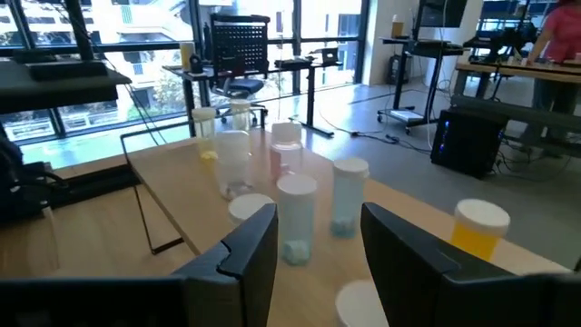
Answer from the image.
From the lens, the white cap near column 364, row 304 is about 18 centimeters away.
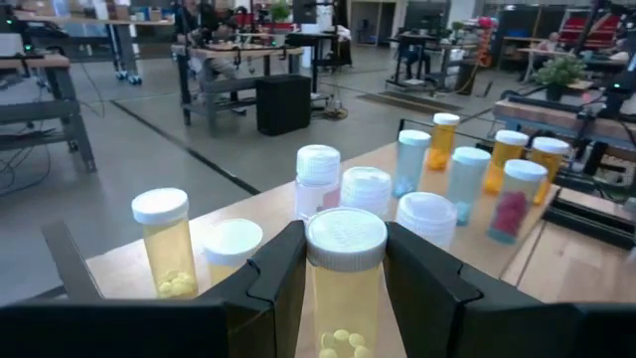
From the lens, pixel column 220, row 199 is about 215 centimeters away.
